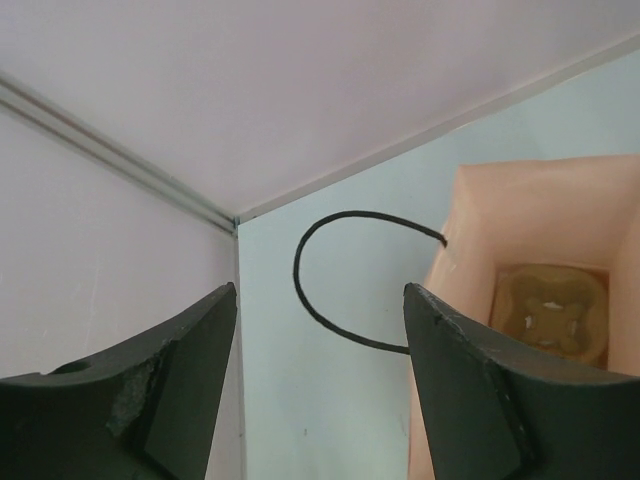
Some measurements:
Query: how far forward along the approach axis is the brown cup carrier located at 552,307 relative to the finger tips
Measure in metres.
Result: About 0.141 m
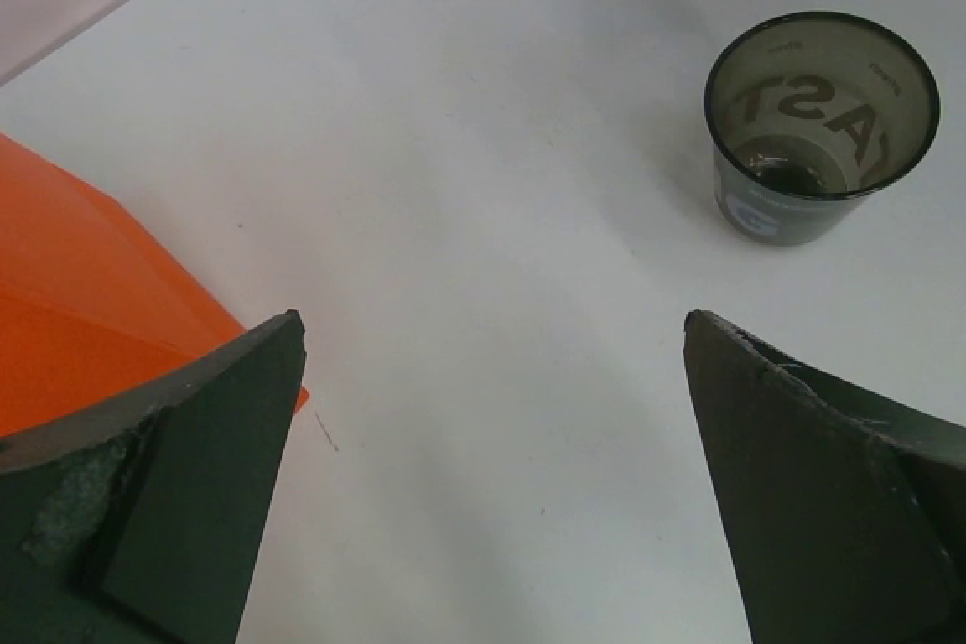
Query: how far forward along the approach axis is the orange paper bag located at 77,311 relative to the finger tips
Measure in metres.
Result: About 0.038 m
